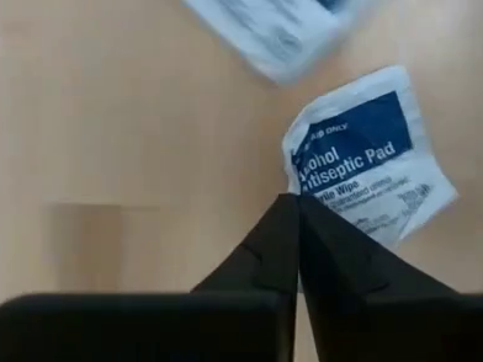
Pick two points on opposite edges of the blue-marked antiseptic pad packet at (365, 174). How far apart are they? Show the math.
True size ≈ 4.5 cm
Edge pixels: (331, 91), (394, 244)
Size in pixels = √((394 − 331)² + (244 − 91)²) = 165 px
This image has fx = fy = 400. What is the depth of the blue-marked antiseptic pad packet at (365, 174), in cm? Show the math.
Distance = focal length × true size / size in pixels = 400 × 4.5 / 165 = 10.9 cm
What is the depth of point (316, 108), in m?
0.105
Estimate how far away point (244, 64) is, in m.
0.109
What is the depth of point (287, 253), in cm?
7.1
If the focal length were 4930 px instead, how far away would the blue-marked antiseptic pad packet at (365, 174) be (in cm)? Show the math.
Distance = focal length × true size / size in pixels = 4930 × 4.5 / 165 = 134.5 cm
